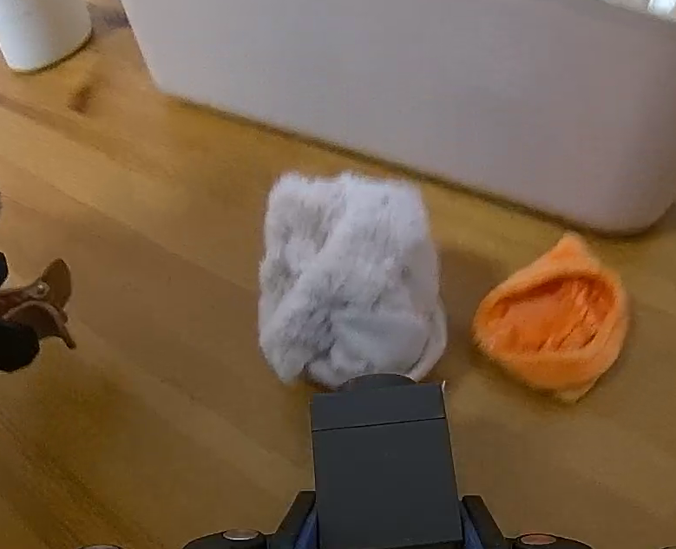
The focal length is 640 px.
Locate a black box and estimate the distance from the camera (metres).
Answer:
(382, 473), 0.122 metres

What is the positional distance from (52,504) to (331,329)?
11.2 centimetres

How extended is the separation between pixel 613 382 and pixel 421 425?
0.103m

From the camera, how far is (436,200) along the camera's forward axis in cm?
25.2

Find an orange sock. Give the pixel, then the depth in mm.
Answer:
(554, 322), 205 mm

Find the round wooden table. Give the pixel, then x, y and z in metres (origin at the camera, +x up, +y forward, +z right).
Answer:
(137,430), at (-0.051, 0.206, -0.068)

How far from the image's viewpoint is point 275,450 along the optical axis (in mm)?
198

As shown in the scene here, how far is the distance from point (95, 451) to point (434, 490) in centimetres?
13.3

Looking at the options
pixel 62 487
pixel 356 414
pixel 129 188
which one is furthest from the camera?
pixel 129 188

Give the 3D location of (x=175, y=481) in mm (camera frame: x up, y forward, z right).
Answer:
(-65, 194, -53)

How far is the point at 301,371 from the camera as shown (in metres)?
0.202

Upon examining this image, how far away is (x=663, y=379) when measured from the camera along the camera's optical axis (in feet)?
0.643

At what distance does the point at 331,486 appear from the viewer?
122 mm

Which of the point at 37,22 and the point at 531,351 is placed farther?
the point at 37,22

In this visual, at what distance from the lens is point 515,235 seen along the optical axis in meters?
0.240

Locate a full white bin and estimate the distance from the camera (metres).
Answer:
(432, 75), 0.211 metres

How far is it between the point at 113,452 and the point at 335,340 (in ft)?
0.279

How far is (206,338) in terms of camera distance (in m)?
0.224

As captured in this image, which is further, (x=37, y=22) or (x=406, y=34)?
(x=37, y=22)

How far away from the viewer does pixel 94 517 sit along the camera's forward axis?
0.189m

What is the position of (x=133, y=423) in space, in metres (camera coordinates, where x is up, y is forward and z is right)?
(-0.049, 0.207, -0.070)
